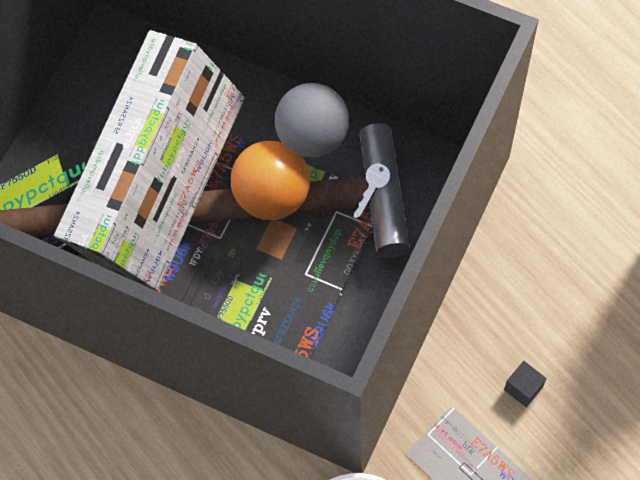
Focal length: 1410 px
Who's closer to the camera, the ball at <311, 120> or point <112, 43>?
ball at <311, 120>
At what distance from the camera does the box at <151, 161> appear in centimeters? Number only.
101.7
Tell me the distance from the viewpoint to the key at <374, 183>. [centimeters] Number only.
112.7
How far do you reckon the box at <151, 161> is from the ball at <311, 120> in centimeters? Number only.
12.4
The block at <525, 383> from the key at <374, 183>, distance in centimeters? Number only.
19.8
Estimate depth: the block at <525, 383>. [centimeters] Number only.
108.4
